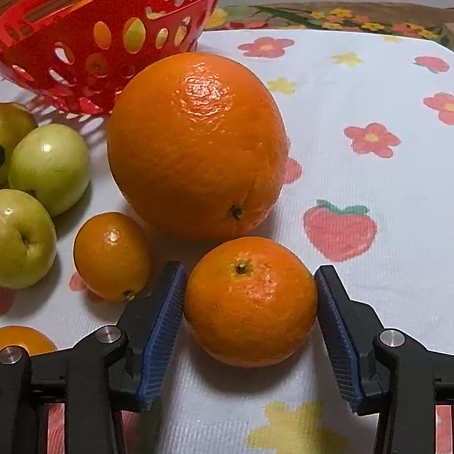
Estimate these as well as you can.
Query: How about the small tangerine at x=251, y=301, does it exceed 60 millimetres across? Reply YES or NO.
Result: NO
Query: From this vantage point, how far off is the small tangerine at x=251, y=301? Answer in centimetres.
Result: 9.7 centimetres
